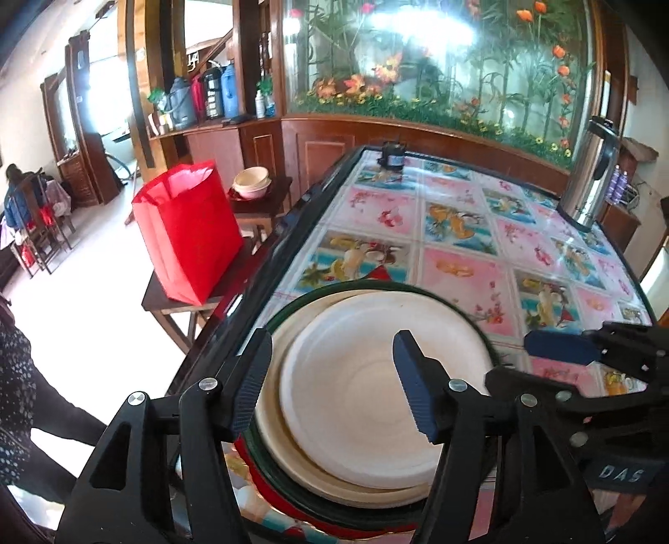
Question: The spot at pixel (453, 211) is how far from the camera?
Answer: The camera is 16.7 inches from the spot at pixel (453, 211).

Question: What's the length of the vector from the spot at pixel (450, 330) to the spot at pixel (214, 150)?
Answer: Somewhere around 60.7 inches.

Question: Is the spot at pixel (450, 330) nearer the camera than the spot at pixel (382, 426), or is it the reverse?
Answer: Pretty sure it's the spot at pixel (382, 426).

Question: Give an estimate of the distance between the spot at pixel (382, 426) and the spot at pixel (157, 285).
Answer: ~30.3 inches

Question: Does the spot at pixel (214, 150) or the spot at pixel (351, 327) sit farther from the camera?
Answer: I think the spot at pixel (214, 150).

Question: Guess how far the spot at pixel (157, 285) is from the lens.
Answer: About 25.9 inches from the camera.

